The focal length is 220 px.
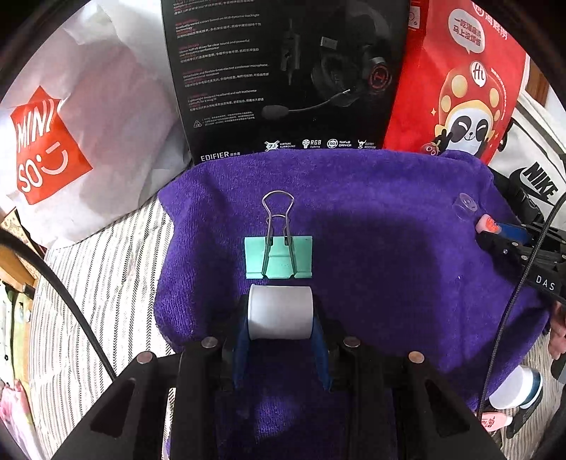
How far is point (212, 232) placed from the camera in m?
0.132

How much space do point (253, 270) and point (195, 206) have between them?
0.184 ft

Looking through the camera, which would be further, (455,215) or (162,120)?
(455,215)

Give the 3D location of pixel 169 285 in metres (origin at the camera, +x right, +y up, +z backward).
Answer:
(-0.057, -0.021, -0.102)

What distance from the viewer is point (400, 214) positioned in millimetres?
168

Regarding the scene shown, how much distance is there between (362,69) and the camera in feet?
0.446

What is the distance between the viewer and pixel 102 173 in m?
0.117

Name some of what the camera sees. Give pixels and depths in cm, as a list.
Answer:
- purple towel [371,247]: 15.0 cm
- green clip [278,257]: 13.1 cm
- grey roll [280,312]: 9.9 cm

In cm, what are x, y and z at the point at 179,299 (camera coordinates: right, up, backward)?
(-4.9, -2.6, -9.6)

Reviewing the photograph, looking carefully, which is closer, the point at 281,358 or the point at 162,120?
the point at 281,358

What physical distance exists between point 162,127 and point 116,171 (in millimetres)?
58

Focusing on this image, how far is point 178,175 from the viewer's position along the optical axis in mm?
205

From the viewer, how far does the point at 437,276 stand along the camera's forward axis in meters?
0.135

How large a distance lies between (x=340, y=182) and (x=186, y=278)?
140 millimetres

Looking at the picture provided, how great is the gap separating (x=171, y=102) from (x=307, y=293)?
0.632 ft

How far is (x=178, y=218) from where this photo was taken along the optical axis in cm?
13.5

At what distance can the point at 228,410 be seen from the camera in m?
0.089
